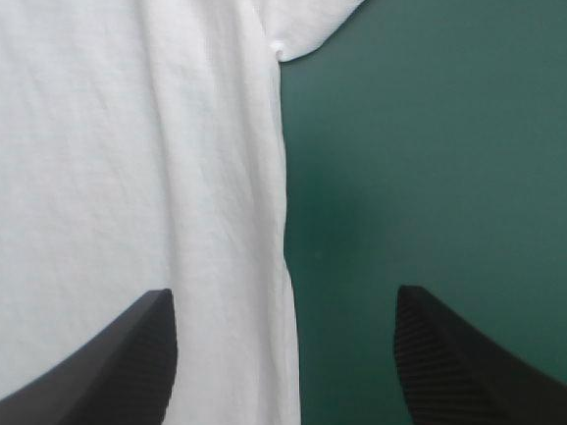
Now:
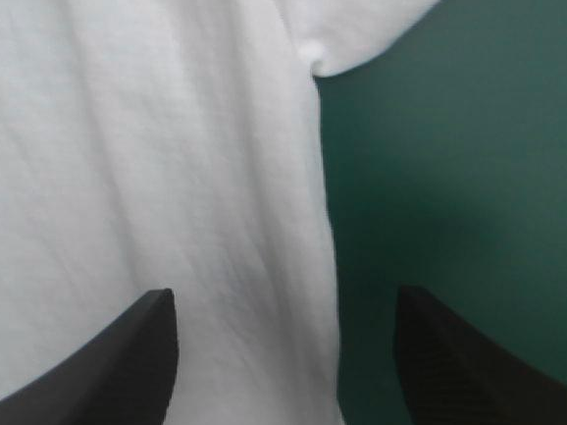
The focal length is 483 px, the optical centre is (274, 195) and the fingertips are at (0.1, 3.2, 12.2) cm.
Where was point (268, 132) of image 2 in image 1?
[252, 101]
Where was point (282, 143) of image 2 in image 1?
[259, 111]
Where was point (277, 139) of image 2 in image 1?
[256, 108]
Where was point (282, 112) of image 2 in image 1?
[259, 85]
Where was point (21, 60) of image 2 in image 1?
[109, 49]
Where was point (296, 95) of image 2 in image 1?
[267, 72]
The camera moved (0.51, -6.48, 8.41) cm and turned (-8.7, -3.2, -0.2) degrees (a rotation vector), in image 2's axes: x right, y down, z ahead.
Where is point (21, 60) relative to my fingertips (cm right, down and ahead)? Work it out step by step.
Match in image 1: (109, 49)
Lens distortion: small
Without the rotation = (109, 49) rotated by (8.7, 3.2, 0.2) degrees = (130, -33)
Shift in x = 130 - 21 = 109 px
Pixels from centre = 130 - 274 = -144 px
Depth = (focal length * move right - pixels from centre * move ahead) / shift = (483 * 0.51 - (-144) * 8.41) / 109 = (246.33 - (-1211.04)) / 109 = 1457.37 / 109 = 13.4 cm
Right of the camera = (x - centre x) * depth / focal length = (21 - 274) * 13.4 / 483 = -7.0 cm
Down from the camera = (y - centre y) * depth / focal length = (60 - 195) * 13.4 / 483 = -3.7 cm
From the fingertips = (right, down, depth) - fingertips = (-7.0, -3.7, 13.4) - (0.1, 3.2, 12.2) = (-7.1, -6.9, 1.2) cm
Between the fingers? no
